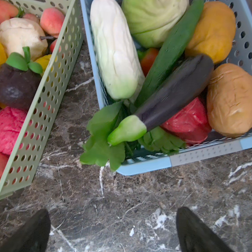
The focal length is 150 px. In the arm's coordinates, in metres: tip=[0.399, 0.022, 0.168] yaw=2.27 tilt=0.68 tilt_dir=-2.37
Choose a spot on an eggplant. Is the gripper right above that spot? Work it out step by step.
Eggplant: pixel (174, 93)
Where the gripper would land: (118, 183)
Gap right in the picture ≈ 0.066 m
Gap up in the picture ≈ 0.100 m
Picture right, in the arm's axes = (cos(yaw), sin(yaw)) = (cos(2.27), sin(2.27)) = (-0.644, 0.765)
Picture up, in the arm's axes = (-sin(yaw), cos(yaw)) = (-0.765, -0.644)
Move = gap right * picture right + gap up * picture up = 0.066 * (-0.644, 0.765) + 0.100 * (-0.765, -0.644) = (-0.119, -0.014) m
New position = tip + move = (0.399, 0.022) + (-0.119, -0.014) = (0.280, 0.008) m
Length of the move = sqrt((-0.119)^2 + (-0.014)^2) = 0.120 m
Lined up (within 0.02 m)? 0.120 >= 0.02, so no
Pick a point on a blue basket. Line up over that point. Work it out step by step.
Blue basket: pixel (202, 155)
Where the gripper would land: (118, 183)
Gap right in the picture ≈ 0.095 m
Gap up in the picture ≈ 0.037 m
Picture right, in the arm's axes = (cos(yaw), sin(yaw)) = (cos(2.27), sin(2.27)) = (-0.644, 0.765)
Picture up, in the arm's axes = (-sin(yaw), cos(yaw)) = (-0.765, -0.644)
Move = gap right * picture right + gap up * picture up = 0.095 * (-0.644, 0.765) + 0.037 * (-0.765, -0.644) = (-0.089, 0.049) m
New position = tip + move = (0.399, 0.022) + (-0.089, 0.049) = (0.310, 0.071) m
Length of the move = sqrt((-0.089)^2 + 0.049^2) = 0.102 m
Already lined up (within 0.02 m)? 0.102 >= 0.02, so no
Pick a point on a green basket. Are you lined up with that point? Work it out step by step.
Green basket: pixel (42, 107)
Where the gripper would land: (118, 183)
Gap right in the picture ≈ -0.102 m
Gap up in the picture ≈ 0.102 m
Picture right, in the arm's axes = (cos(yaw), sin(yaw)) = (cos(2.27), sin(2.27)) = (-0.644, 0.765)
Picture up, in the arm's axes = (-sin(yaw), cos(yaw)) = (-0.765, -0.644)
Move = gap right * picture right + gap up * picture up = -0.102 * (-0.644, 0.765) + 0.102 * (-0.765, -0.644) = (-0.012, -0.144) m
New position = tip + move = (0.399, 0.022) + (-0.012, -0.144) = (0.387, -0.122) m
Length of the move = sqrt((-0.012)^2 + (-0.144)^2) = 0.144 m
Lined up (within 0.02 m)? 0.144 >= 0.02, so no
